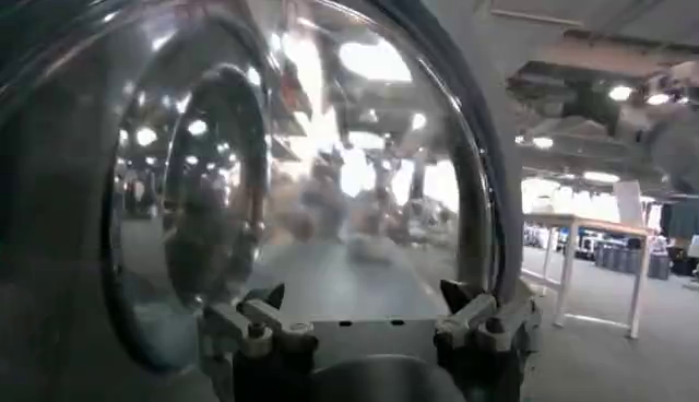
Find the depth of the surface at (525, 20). Around 470.7 cm.
